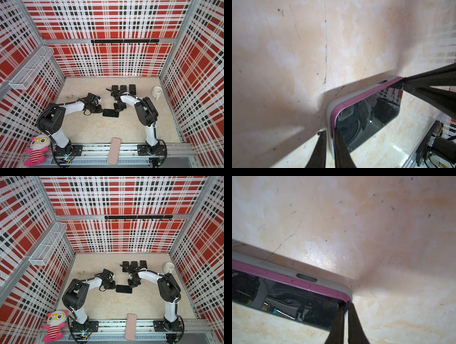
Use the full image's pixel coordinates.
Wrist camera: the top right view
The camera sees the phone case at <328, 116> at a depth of 97 mm.
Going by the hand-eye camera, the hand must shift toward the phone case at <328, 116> up.
